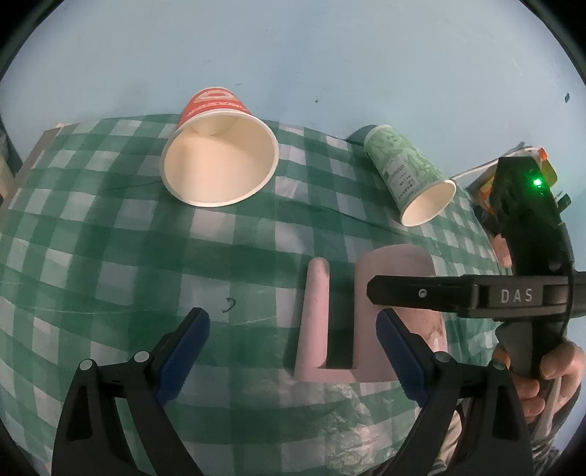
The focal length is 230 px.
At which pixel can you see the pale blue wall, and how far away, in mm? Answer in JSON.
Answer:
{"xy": [293, 55], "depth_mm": 184}

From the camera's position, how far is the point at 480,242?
0.351m

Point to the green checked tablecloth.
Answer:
(92, 238)

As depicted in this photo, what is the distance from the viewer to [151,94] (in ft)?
0.612

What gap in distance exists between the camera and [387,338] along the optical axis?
0.305ft

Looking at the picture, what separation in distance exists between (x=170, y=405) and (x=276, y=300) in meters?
0.111

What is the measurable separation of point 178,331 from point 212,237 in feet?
0.319

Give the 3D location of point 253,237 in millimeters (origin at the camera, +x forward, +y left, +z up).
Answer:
(183, 31, 8)

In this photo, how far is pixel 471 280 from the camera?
7.9cm

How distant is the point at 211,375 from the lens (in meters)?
0.125

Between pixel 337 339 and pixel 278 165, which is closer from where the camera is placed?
pixel 337 339

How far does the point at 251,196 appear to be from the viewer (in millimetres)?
200

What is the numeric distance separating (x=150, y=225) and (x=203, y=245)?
4.9 cm

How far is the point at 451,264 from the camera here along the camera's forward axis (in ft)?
0.888

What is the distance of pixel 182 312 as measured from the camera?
13.7cm

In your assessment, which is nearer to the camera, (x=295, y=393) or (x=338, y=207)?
(x=295, y=393)

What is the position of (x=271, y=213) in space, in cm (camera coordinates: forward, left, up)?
(20.0, 1.7, 3.0)
